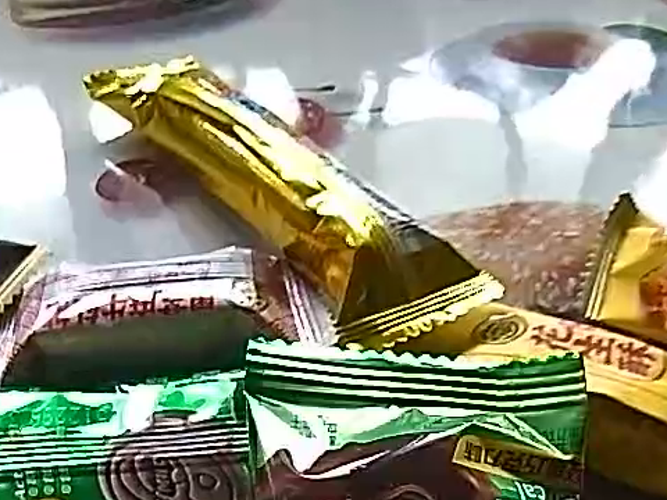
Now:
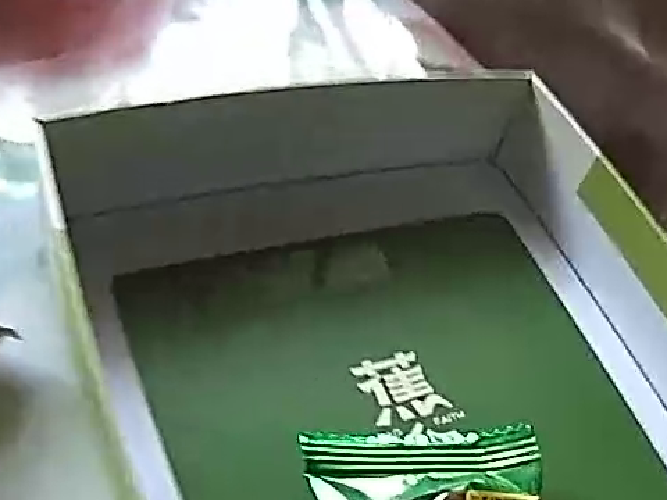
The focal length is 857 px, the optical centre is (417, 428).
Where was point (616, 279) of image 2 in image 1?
out of view
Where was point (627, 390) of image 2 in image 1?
out of view
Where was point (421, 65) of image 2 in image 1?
out of view
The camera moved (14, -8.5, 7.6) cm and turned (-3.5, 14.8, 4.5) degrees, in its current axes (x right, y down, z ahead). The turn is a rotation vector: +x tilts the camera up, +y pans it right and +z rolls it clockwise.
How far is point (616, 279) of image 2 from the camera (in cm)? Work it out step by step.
In image 1: out of view, so can't triangulate
Estimated depth ~ 23.5 cm
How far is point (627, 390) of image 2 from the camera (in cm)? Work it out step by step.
In image 1: out of view, so can't triangulate
Estimated depth ~ 22.9 cm
